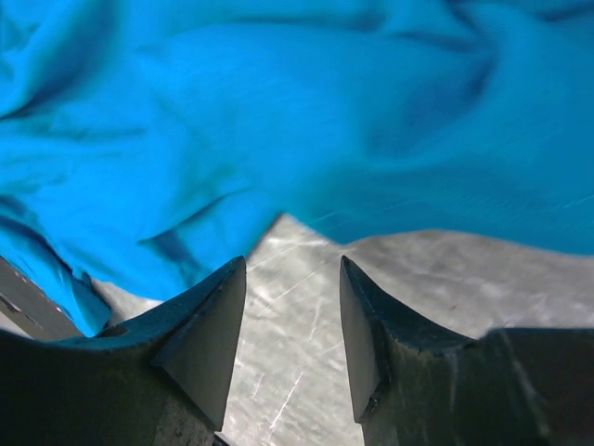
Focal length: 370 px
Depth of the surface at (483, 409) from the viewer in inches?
1.4 inches.

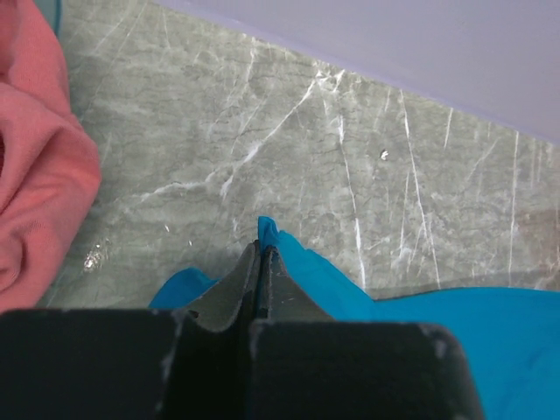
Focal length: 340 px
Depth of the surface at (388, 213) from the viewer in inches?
14.6 inches.

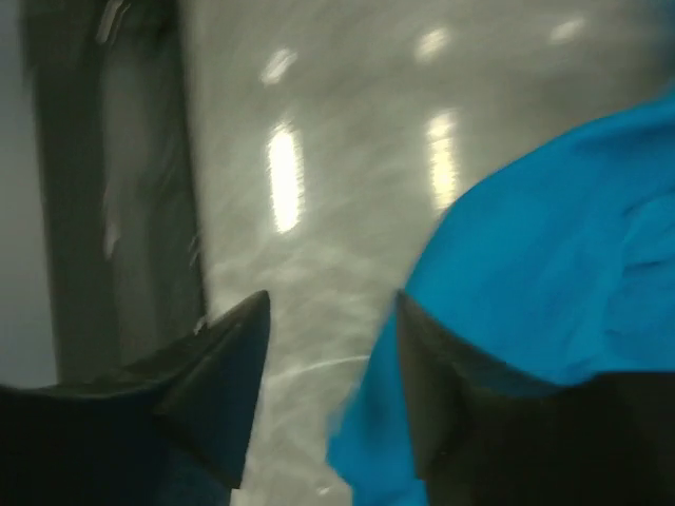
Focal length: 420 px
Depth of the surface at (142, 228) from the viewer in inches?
12.6 inches.

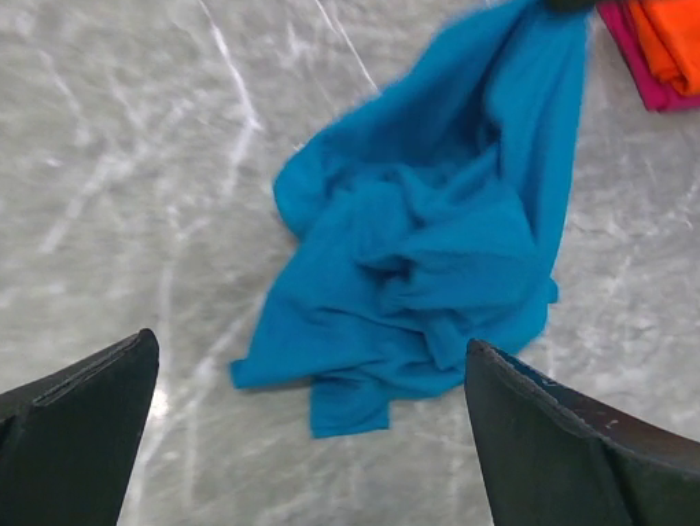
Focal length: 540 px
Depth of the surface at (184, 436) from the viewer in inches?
12.8 inches.

